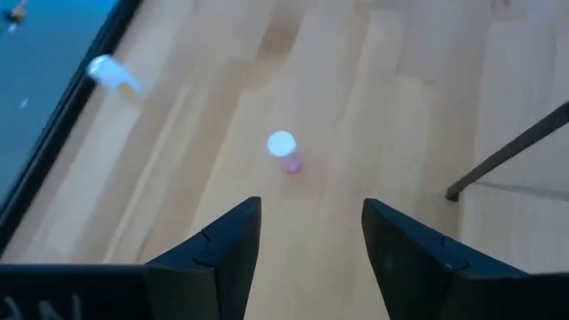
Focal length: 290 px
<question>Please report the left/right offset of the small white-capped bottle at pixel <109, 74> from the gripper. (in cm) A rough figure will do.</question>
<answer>24 to the left</answer>
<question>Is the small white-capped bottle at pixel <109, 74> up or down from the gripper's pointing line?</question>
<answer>up</answer>
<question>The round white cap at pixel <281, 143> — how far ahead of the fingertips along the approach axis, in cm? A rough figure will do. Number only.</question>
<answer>18</answer>
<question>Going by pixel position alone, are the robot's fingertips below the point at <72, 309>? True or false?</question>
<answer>False.</answer>
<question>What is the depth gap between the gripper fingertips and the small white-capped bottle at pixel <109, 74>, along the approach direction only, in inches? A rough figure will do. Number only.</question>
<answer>12</answer>
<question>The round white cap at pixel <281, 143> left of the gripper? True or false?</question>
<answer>True.</answer>
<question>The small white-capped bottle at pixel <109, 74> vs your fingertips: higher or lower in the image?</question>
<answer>Higher.</answer>
